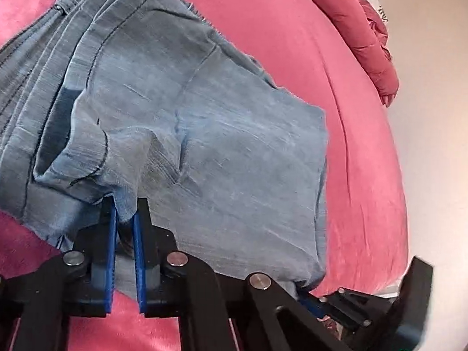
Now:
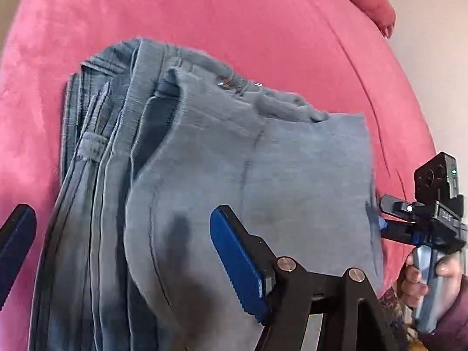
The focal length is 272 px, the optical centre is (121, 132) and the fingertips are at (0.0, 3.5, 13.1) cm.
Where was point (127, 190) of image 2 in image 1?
[82, 35]
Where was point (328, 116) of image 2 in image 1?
[287, 92]
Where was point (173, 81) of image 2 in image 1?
out of view
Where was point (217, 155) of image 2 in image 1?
[162, 46]
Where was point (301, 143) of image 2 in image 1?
[251, 91]
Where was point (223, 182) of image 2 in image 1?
[165, 74]
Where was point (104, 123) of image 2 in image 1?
out of view
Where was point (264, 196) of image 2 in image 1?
[203, 110]
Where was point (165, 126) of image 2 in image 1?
out of view
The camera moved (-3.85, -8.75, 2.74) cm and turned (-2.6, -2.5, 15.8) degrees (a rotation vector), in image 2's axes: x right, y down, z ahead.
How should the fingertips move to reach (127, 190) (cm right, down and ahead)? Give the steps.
Match in image 1: (82, 35)
Lens distortion: small
Without the rotation = (82, 35) rotated by (2.6, 2.5, -15.8) degrees = (67, 35)
Shift in y = 35 - 190 = -155 px
Pixels from centre = 35 - 132 = -97 px
Depth = (focal length · move down - pixels from centre · move ahead) / shift = (272 · (-8.75) - (-97) · 2.74) / (-155) = (-2380 - (-265.78)) / (-155) = -2114.22 / (-155) = 13.6 cm
Right of the camera = (x - centre x) · depth / focal length = (127 - 121) · 13.6 / 272 = 0.3 cm
Down from the camera = (y - centre y) · depth / focal length = (190 - 132) · 13.6 / 272 = 2.9 cm
Offset = (right, down, depth) - fingertips = (0.3, 2.9, 13.6) - (0.0, 3.5, 13.1) = (0.3, -0.6, 0.5) cm
Is that point where the fingertips would close? maybe
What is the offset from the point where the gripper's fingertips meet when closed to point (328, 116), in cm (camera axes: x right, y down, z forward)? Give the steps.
Match in image 1: (287, 92)
Lens distortion: too large to triangulate
Depth by eye ≈ 21.2 cm
Right of the camera ≈ 20.7 cm
Down from the camera ≈ -1.6 cm
Offset = (right, down, depth) - fingertips = (20.7, -1.6, 21.2) - (0.0, 3.5, 13.1) = (20.7, -5.1, 8.1) cm
Is that point where the fingertips would close? no
